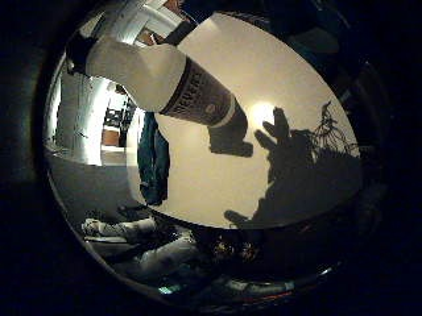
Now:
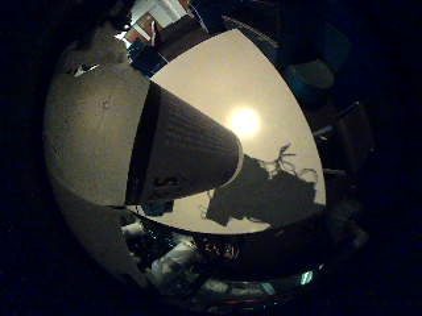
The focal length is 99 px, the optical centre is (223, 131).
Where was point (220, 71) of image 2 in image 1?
[202, 48]
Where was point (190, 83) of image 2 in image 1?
hidden
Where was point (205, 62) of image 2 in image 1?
[190, 47]
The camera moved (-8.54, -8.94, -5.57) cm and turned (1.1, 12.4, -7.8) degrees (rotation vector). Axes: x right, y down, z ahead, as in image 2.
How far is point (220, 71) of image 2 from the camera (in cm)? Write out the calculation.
In image 1: (202, 48)
Lens distortion: too large to triangulate
Estimated depth ≈ 32.9 cm
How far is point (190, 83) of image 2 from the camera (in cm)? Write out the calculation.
In image 1: hidden, so can't triangulate
Estimated depth ≈ 36.5 cm
